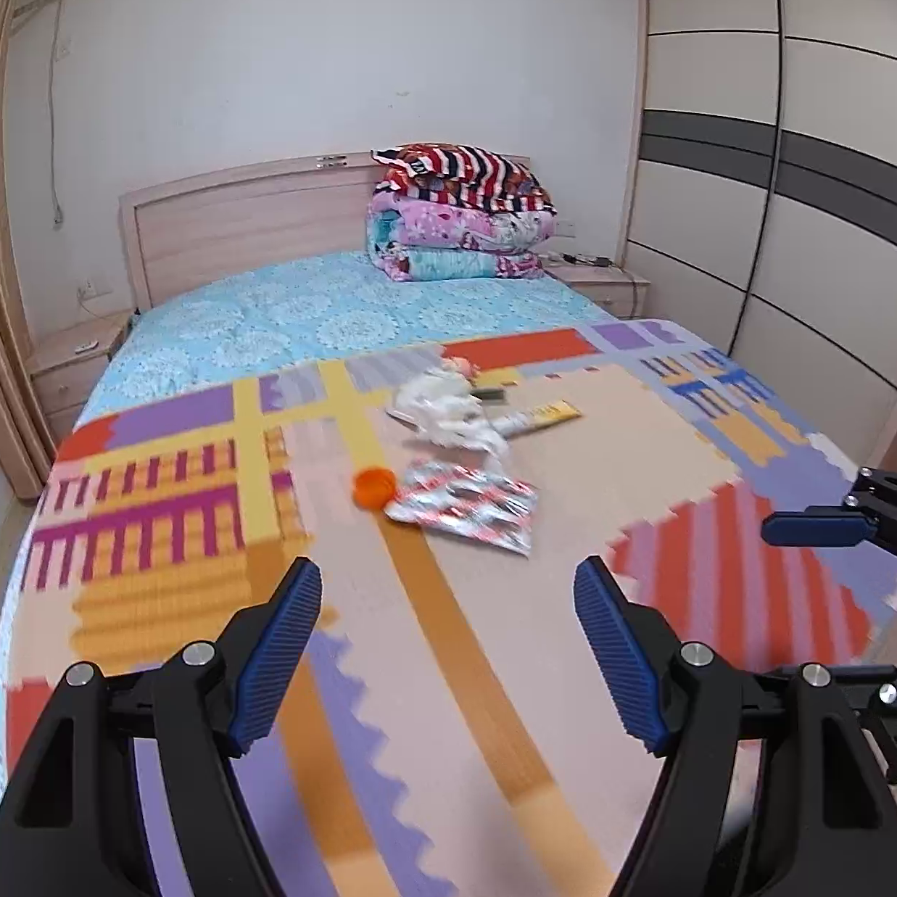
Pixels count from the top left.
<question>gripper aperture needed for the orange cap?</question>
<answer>3.0 cm</answer>
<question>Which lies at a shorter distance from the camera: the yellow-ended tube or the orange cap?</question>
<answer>the orange cap</answer>
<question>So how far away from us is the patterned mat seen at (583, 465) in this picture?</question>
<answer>33.5 cm</answer>
